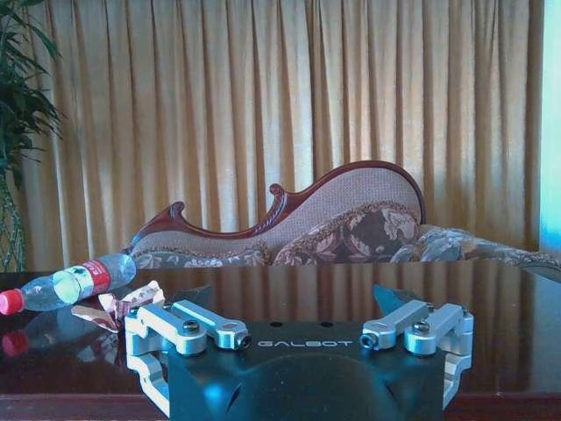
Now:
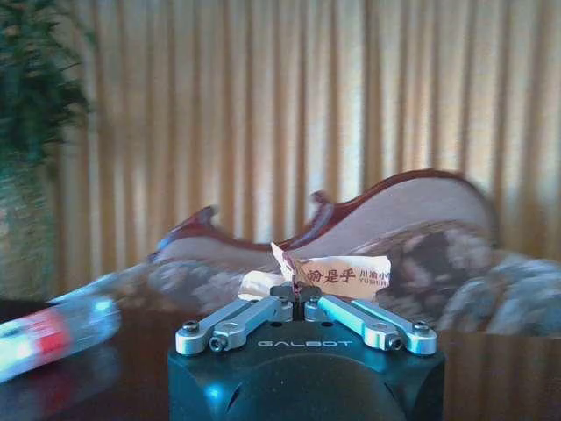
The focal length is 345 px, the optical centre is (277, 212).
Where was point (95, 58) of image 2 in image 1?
[54, 64]
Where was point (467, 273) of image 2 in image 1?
[399, 243]
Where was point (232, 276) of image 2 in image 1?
[204, 261]
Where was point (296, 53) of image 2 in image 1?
[250, 59]
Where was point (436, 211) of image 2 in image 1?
[374, 195]
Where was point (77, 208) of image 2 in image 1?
[43, 211]
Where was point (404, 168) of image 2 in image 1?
[348, 160]
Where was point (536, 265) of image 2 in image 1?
[451, 232]
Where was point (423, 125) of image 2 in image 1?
[364, 122]
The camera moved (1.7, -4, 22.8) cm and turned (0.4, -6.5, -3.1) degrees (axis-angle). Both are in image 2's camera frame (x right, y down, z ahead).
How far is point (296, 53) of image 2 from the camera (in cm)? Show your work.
Match in image 1: (250, 59)
Lens distortion: small
With the camera's turn undone = (250, 59) rotated by (-0.4, 6.5, 3.1) degrees = (297, 62)
Shift in y = 62 - 53 = 9 px, too small to triangulate
Depth by eye ~ 215.1 cm
